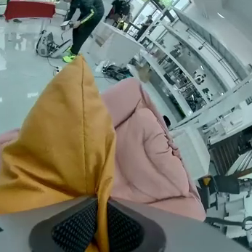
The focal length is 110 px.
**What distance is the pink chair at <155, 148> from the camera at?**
0.39 m.

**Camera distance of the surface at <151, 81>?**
2.77 m.

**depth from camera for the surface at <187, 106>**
2.19 m.

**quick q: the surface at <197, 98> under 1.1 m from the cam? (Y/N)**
N.

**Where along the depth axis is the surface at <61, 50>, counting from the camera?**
1.48 m.

